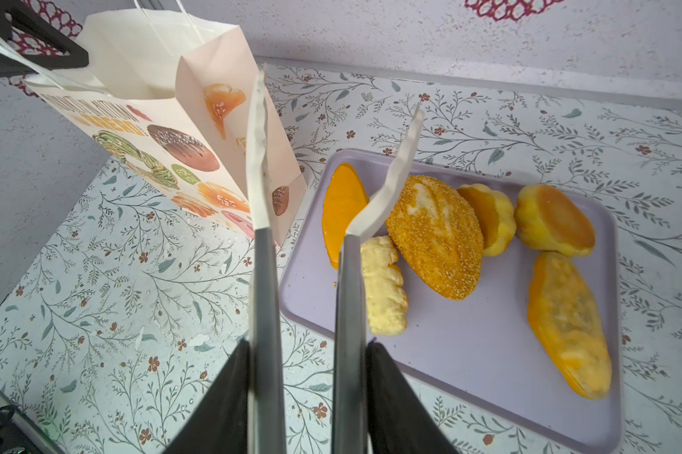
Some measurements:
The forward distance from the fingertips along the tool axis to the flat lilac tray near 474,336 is 16.0 cm.
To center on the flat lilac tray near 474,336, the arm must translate right.
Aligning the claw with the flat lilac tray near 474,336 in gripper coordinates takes 19.6 cm right and 19.2 cm down.
